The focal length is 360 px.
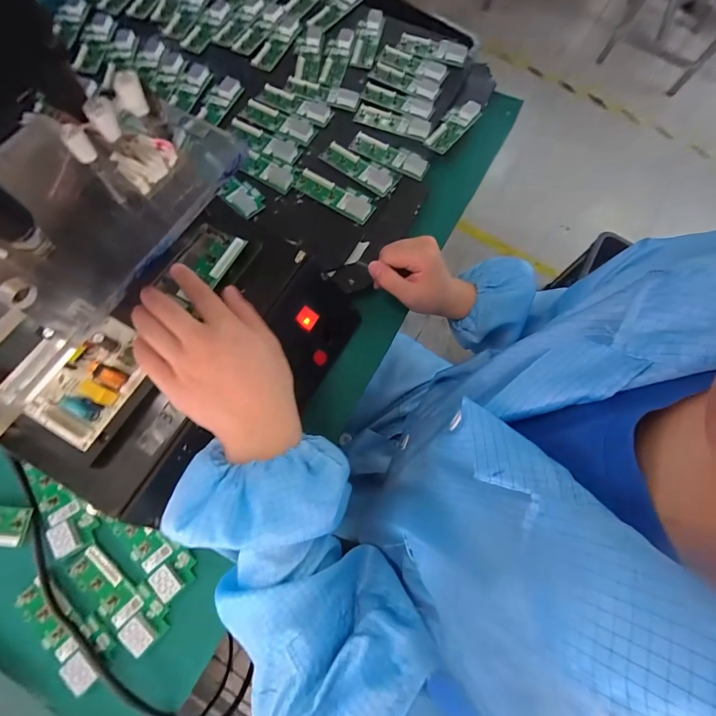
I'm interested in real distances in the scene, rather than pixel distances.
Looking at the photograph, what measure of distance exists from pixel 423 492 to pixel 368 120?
454 millimetres

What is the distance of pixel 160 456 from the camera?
27.3 cm

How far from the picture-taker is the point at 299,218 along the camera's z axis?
421 millimetres

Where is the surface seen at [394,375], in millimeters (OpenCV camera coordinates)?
(61, 29, 577)

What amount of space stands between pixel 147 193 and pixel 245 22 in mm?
481

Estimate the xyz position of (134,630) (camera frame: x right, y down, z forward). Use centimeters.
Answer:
(-18.3, 22.4, 29.6)

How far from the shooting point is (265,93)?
469 mm

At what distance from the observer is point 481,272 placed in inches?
15.96

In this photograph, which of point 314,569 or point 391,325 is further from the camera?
point 391,325

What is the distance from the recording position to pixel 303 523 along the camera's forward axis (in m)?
0.224

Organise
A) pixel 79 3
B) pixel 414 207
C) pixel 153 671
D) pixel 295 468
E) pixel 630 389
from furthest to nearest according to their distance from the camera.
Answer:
1. pixel 79 3
2. pixel 414 207
3. pixel 153 671
4. pixel 295 468
5. pixel 630 389

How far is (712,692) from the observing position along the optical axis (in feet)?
0.334

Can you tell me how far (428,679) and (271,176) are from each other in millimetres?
478

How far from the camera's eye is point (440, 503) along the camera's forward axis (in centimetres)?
25.3

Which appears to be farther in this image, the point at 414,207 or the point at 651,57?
the point at 651,57

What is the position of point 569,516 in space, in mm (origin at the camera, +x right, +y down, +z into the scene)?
(93, 70, 155)

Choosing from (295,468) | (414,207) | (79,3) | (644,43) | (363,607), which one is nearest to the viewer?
(295,468)

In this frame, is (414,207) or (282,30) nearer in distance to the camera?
(414,207)

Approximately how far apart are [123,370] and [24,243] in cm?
10.5

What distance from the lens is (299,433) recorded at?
0.836 feet

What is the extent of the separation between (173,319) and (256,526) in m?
0.153

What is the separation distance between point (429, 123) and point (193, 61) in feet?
1.079

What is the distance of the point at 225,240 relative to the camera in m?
0.311
